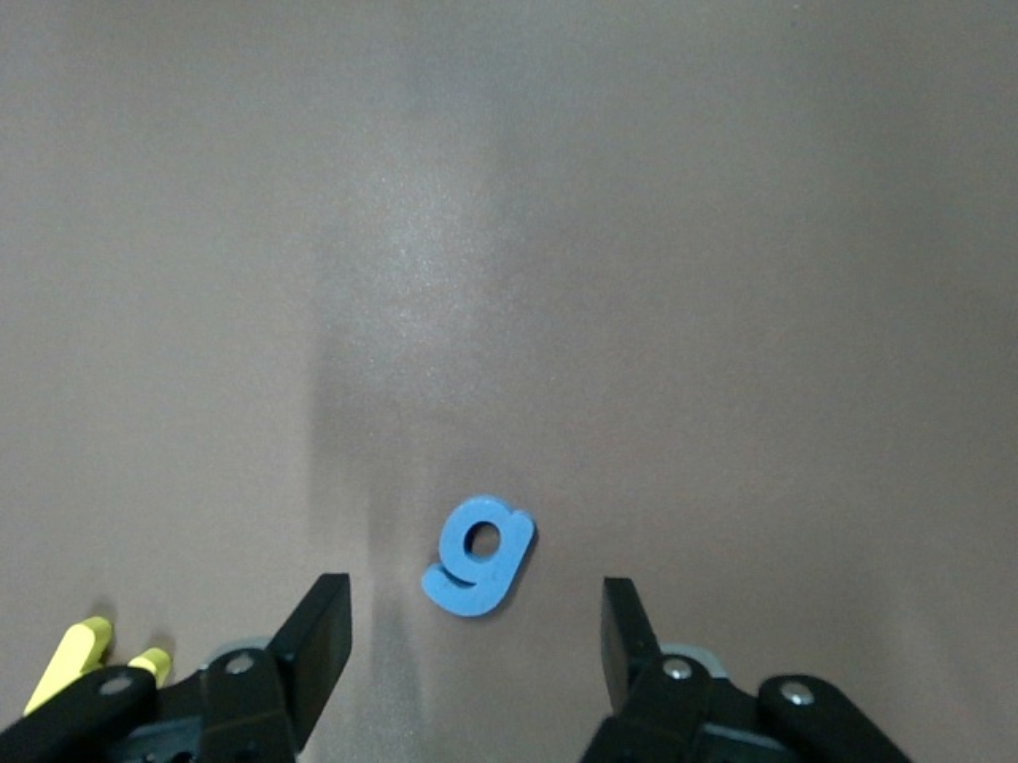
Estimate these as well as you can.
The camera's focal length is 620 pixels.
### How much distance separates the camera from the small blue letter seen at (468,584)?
17 cm

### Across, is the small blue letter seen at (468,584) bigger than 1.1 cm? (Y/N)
Y

